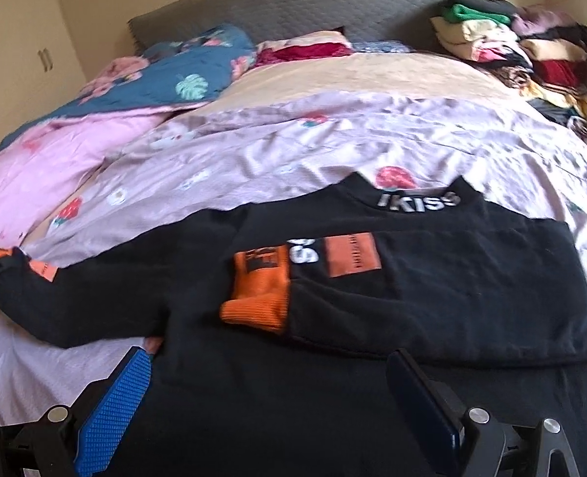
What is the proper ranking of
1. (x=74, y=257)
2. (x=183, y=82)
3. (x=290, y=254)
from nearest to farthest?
(x=290, y=254)
(x=74, y=257)
(x=183, y=82)

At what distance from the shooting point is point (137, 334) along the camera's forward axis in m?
0.229

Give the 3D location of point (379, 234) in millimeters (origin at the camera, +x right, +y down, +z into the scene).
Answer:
(79, -5, 268)

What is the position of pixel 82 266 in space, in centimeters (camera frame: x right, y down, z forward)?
(-26.8, 3.0, 31.5)

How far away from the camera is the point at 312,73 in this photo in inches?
41.12

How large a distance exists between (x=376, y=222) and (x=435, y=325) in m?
0.124

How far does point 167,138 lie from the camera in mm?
559

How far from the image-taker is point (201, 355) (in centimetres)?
20.5

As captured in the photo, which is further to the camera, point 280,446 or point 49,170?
point 49,170

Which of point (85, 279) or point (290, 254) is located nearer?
point (290, 254)

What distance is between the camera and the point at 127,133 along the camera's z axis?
0.734 meters

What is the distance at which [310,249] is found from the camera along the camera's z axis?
263 mm

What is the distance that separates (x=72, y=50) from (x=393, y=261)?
3075 millimetres

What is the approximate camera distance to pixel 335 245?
0.264 meters

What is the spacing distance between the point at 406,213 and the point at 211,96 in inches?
34.69

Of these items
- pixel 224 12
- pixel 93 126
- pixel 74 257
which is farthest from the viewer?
pixel 224 12

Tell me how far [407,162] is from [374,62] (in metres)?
1.040

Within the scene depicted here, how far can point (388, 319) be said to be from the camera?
19.8 centimetres

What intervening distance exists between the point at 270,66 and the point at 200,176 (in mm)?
1224

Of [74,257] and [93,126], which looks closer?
[74,257]

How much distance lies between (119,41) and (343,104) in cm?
236.5

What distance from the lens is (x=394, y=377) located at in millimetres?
96

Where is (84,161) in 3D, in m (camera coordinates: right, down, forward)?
(-0.522, -0.213, 0.612)
